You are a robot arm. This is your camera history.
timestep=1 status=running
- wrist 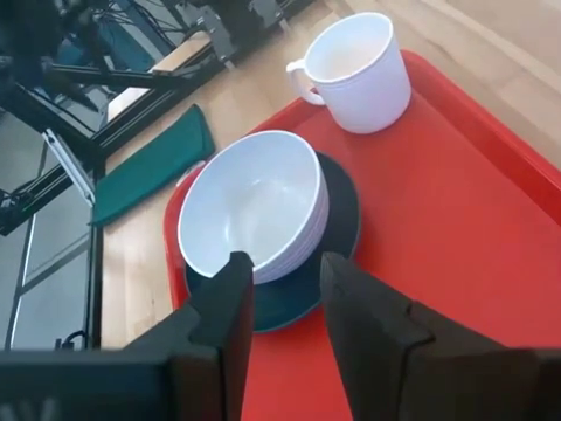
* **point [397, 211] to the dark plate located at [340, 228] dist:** 5.9 cm
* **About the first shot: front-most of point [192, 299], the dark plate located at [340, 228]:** point [192, 299]
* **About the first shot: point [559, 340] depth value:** 25.2 cm
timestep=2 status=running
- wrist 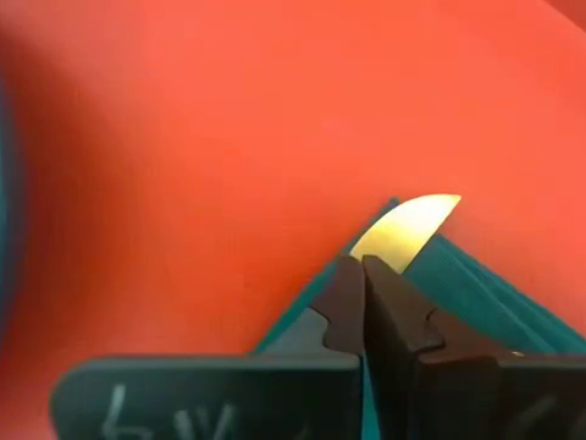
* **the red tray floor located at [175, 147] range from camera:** 12.3 cm
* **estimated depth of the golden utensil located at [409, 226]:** 11.5 cm
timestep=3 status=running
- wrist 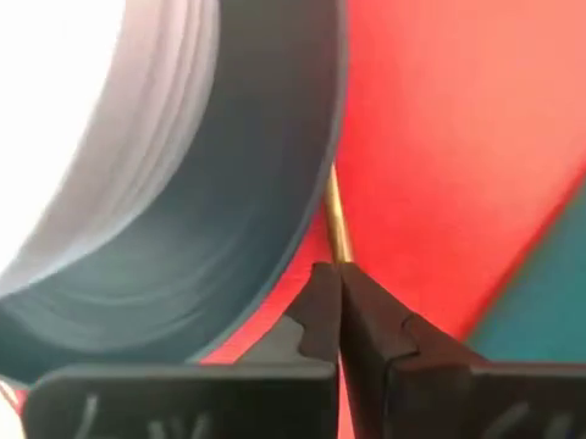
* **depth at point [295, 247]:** 13.2 cm
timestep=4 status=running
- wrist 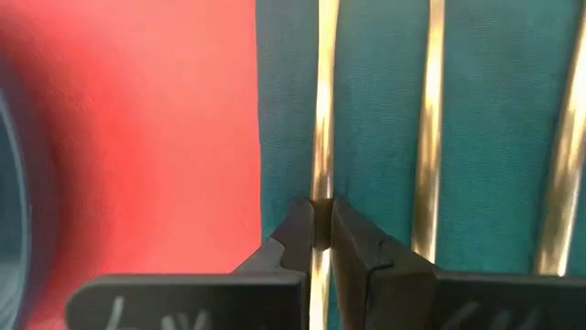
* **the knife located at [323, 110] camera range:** 10.5 cm
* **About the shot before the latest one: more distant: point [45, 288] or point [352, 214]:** point [45, 288]
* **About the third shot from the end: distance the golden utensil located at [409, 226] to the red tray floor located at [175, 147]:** 7.5 cm
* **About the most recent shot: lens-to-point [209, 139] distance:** 11.5 cm
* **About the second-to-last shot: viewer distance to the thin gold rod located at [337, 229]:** 12.6 cm
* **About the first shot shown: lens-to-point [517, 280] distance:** 27.9 cm
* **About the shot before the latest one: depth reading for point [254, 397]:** 3.5 cm
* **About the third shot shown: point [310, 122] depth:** 12.8 cm
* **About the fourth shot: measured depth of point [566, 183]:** 9.7 cm
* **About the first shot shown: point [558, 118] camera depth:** 32.2 cm
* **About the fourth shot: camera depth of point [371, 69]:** 10.3 cm
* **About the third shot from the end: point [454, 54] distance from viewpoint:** 11.7 cm
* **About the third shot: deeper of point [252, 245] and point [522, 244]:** point [252, 245]
